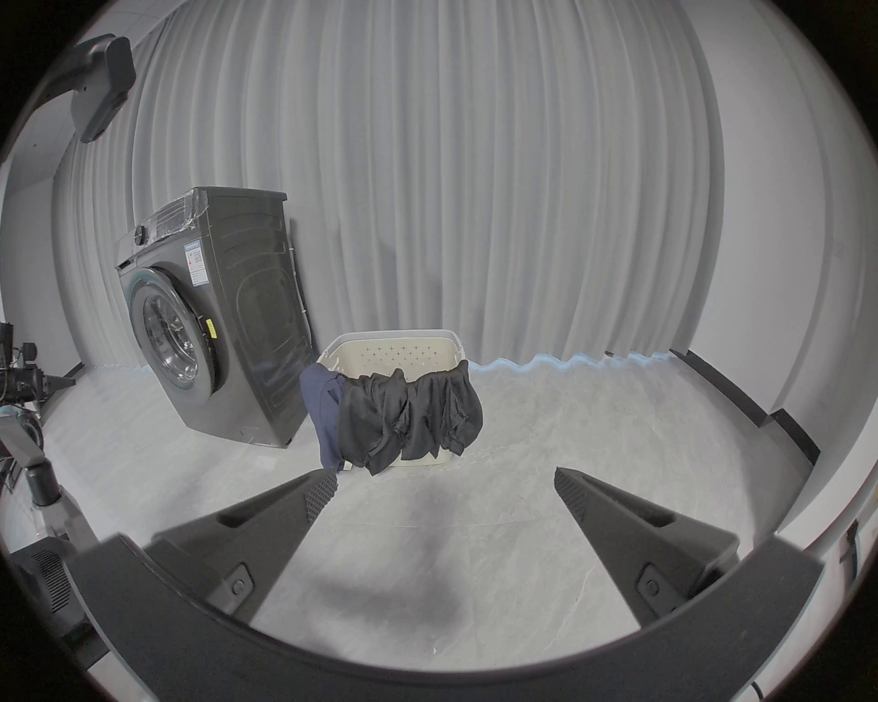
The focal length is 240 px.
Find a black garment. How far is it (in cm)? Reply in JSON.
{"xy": [388, 417], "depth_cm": 51.8}
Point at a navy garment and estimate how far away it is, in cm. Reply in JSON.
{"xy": [321, 386], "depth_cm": 49.8}
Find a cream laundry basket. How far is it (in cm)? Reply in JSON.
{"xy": [422, 352], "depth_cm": 77.1}
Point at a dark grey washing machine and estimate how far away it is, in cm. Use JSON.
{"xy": [236, 245], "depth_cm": 49.3}
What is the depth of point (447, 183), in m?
0.780
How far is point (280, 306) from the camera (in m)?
0.728
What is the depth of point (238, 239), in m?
0.501
